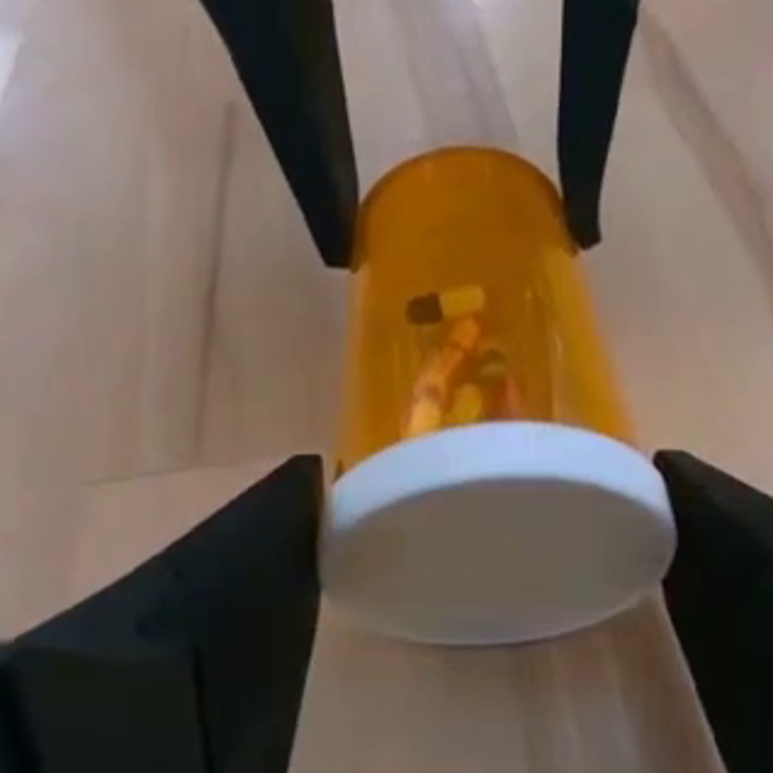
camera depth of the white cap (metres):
0.090
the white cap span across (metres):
0.041
